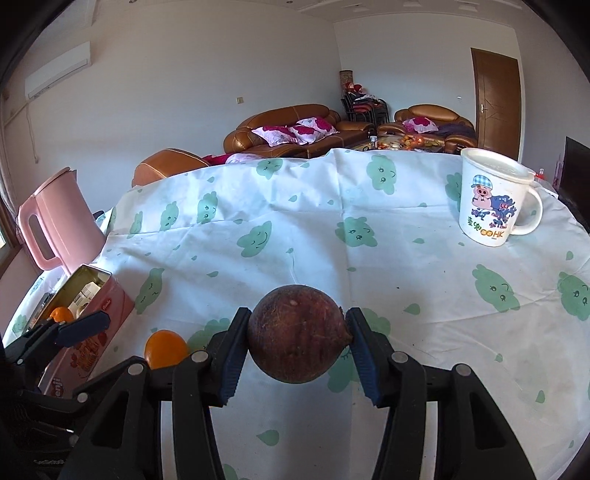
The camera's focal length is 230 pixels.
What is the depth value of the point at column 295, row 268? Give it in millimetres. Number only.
222
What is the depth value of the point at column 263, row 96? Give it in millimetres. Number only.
2555
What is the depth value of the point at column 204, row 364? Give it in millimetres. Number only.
71
